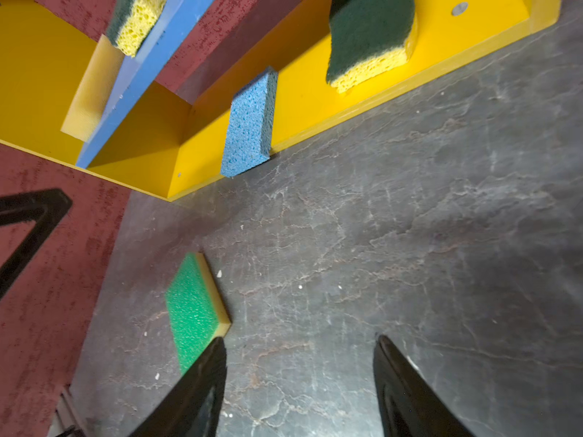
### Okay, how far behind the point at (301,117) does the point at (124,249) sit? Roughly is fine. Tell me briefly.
322 mm farther.

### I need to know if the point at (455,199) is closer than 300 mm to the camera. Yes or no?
Yes.

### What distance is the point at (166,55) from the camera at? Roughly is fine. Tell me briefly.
179 mm or so.

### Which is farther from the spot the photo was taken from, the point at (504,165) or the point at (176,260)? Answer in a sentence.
The point at (176,260) is the farther one.

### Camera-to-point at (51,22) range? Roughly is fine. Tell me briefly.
357 mm.

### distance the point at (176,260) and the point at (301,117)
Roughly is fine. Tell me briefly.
Just about 275 mm.

